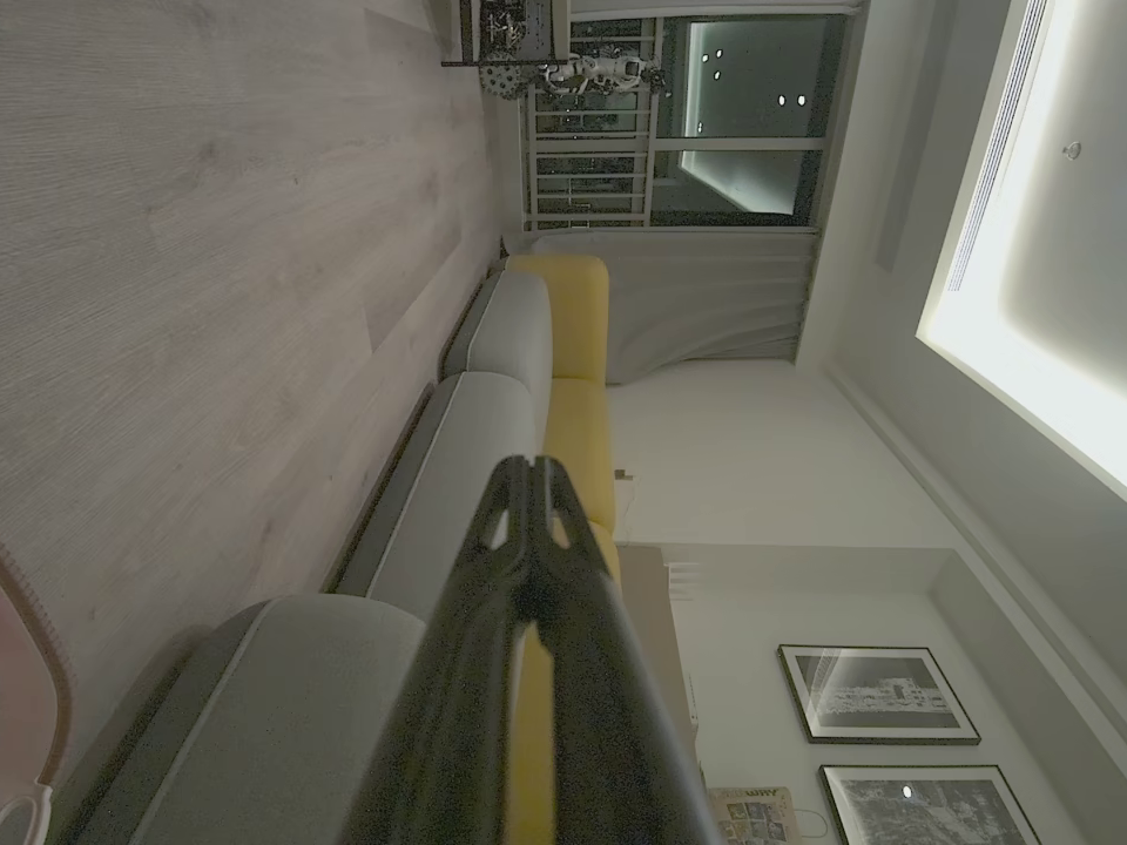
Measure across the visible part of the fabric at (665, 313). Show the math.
Physical size ≈ 89.9 cm
Endpoints: (665, 232), (665, 364)
Size in the image = 364 - 232 = 132 px
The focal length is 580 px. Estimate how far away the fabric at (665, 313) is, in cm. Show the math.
Depth = focal length × physical size / size in the image = 580 × 89.9 / 132 = 395.0 cm
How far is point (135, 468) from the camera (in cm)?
65.5
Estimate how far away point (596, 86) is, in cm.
313.7
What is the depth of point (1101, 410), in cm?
233.0
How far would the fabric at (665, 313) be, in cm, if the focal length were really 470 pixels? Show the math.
Depth = focal length × physical size / size in the image = 470 × 89.9 / 132 = 320.1 cm
